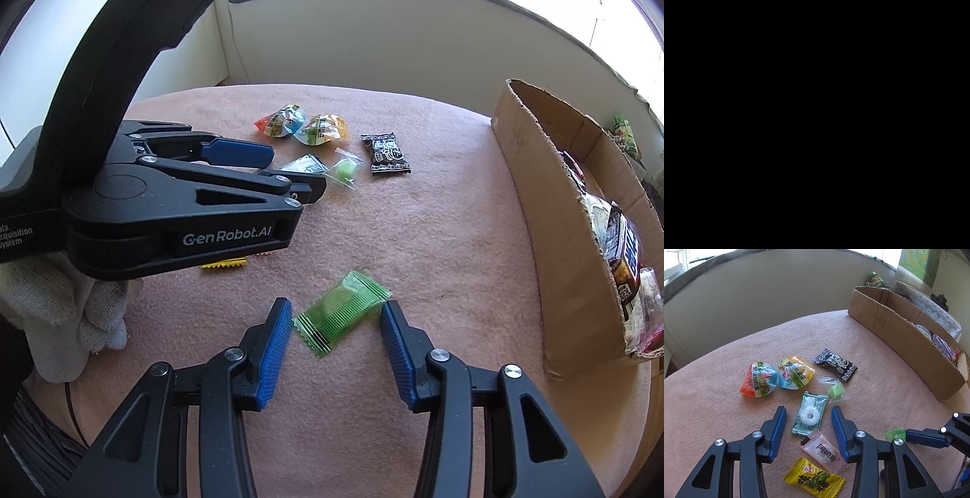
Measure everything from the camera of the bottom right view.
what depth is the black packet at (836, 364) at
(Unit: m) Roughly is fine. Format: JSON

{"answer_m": 0.15}

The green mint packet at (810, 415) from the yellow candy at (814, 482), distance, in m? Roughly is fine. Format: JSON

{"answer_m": 0.06}

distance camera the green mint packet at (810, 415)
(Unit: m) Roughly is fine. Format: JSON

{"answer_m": 0.11}

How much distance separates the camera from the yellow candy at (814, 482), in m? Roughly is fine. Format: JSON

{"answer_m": 0.08}

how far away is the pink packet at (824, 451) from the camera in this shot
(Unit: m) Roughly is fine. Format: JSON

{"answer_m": 0.10}

